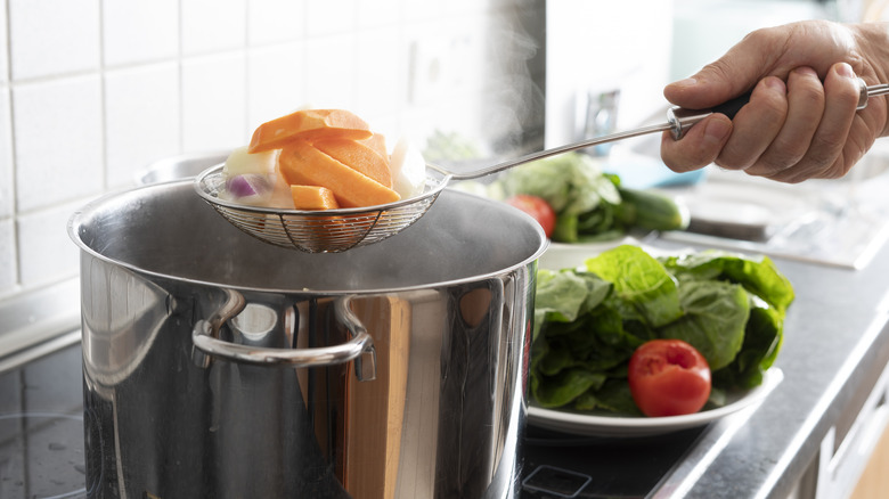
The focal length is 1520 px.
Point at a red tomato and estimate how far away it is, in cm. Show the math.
Location: (668, 378)
Endpoints: (629, 362), (709, 394)
Span in the image = sqrt((709 - 629)^2 + (394 - 362)^2) = 86 px
True span: about 6.3 cm
Distance from the camera = focal length * true span / span in the image = 1520 * 6.3 / 86 = 111.3 cm
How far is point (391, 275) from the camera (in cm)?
106.9
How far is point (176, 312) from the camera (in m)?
0.832
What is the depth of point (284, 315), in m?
0.818
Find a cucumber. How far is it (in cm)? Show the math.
Location: (651, 211)
Endpoints: (620, 203), (687, 220)
Span in the image = sqrt((687 - 620)^2 + (220 - 203)^2) = 69 px
True span: about 7.5 cm
Distance from the camera = focal length * true span / span in the image = 1520 * 7.5 / 69 = 165.2 cm
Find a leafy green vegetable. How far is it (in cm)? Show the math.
Location: (652, 311)
Endpoints: (533, 343), (791, 297)
Span in the image = sqrt((791 - 533)^2 + (343 - 297)^2) = 262 px
True span: about 20.1 cm
Distance from the camera = focal length * true span / span in the image = 1520 * 20.1 / 262 = 116.6 cm
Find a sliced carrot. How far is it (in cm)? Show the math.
Location: (308, 128)
Endpoints: (251, 138), (364, 121)
Span in the image = sqrt((364 - 251)^2 + (138 - 121)^2) = 114 px
True span: about 7.2 cm
Distance from the camera = focal length * true span / span in the image = 1520 * 7.2 / 114 = 96.0 cm
